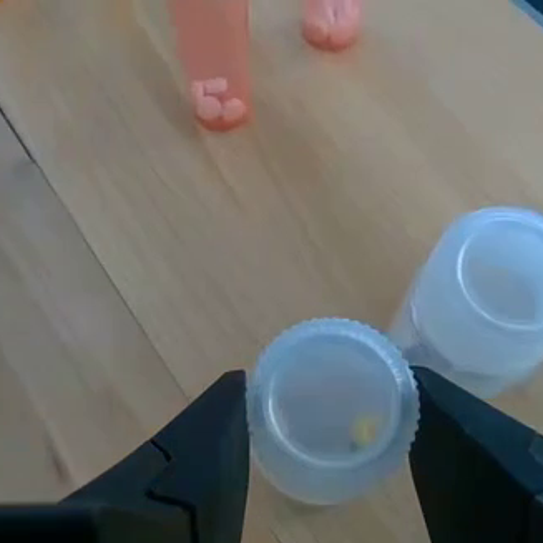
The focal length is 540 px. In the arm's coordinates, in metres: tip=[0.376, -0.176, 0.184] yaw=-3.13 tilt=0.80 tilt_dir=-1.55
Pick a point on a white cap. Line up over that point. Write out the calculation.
White cap: pixel (331, 409)
Where the gripper would land: (331, 392)
Error right in the image ≈ -0.001 m
Error up in the image ≈ -0.006 m
Image right, in the arm's axes = (cos(yaw), sin(yaw)) = (cos(-3.13), sin(-3.13)) = (-1.000, -0.012)
Image up, in the arm's axes = (-sin(yaw), cos(yaw)) = (0.012, -1.000)
Move = error right × image right + error up × image up = -0.001 × (-1.000, -0.012) + (-0.006) × (0.012, -1.000) = (0.001, 0.006) m
New position = tip + move = (0.376, -0.176) + (0.001, 0.006) = (0.377, -0.170) m
Distance to move = √(0.001² + 0.006²) = 0.006 m
Already lined up (within 0.02 m)? 0.006 < 0.02, so yes
